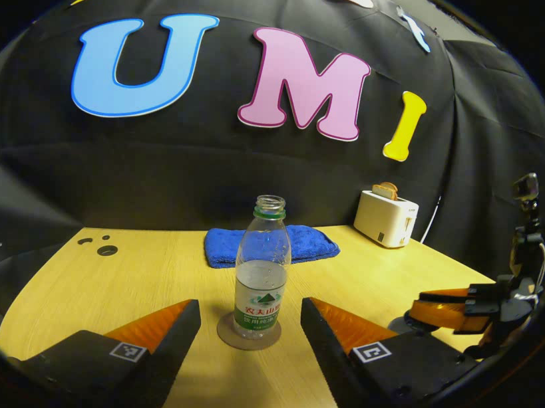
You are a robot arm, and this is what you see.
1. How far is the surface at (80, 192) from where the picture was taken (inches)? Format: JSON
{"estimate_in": 12.2}
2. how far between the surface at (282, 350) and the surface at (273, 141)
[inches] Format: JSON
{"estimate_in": 16.7}
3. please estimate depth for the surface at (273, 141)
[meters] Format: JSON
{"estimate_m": 0.433}
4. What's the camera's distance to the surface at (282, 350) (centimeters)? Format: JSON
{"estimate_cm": 20.9}
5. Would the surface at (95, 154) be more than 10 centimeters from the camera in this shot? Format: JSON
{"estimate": true}
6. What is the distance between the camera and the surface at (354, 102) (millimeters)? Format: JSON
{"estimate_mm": 455}
